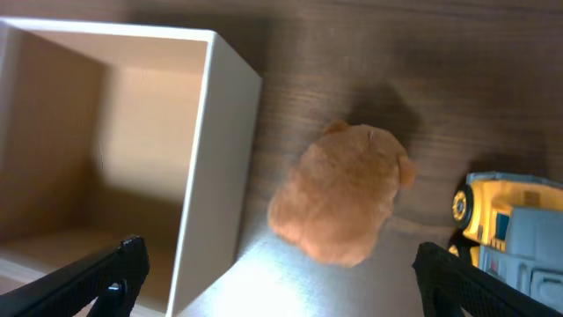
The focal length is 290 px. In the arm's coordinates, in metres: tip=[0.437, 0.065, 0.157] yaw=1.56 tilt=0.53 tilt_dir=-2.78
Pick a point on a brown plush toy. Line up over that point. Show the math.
Brown plush toy: at (339, 202)
Spot straight below the gripper: (308, 220)
Gap right in the picture ≈ 0.019 m
Gap up in the picture ≈ 0.011 m
Picture right, in the arm's axes = (cos(yaw), sin(yaw)) = (cos(1.56), sin(1.56)) = (0.011, 1.000)
Picture up, in the arm's axes = (-sin(yaw), cos(yaw)) = (-1.000, 0.011)
Move = gap right * picture right + gap up * picture up = 0.019 * (0.011, 1.000) + 0.011 * (-1.000, 0.011) = (-0.011, 0.019) m
New position = tip + move = (0.437, 0.065) + (-0.011, 0.019) = (0.426, 0.084) m
Length of the move = sqrt((-0.011)^2 + 0.019^2) = 0.022 m
Lined up to begin with (within 0.02 m)? 0.022 >= 0.02, so no
